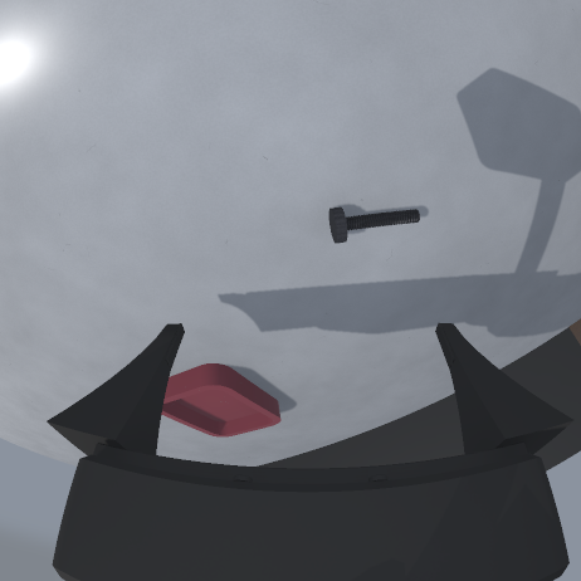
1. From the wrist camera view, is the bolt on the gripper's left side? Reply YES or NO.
NO.
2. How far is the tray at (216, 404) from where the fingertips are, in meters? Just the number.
0.147
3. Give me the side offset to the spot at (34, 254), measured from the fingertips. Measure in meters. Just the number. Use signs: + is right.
-0.131
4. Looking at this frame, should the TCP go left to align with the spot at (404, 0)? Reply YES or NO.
NO.
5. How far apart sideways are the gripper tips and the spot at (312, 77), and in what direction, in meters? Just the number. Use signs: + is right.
0.001
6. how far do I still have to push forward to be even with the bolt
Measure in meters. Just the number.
0.022
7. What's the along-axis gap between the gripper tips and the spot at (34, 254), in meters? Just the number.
0.005
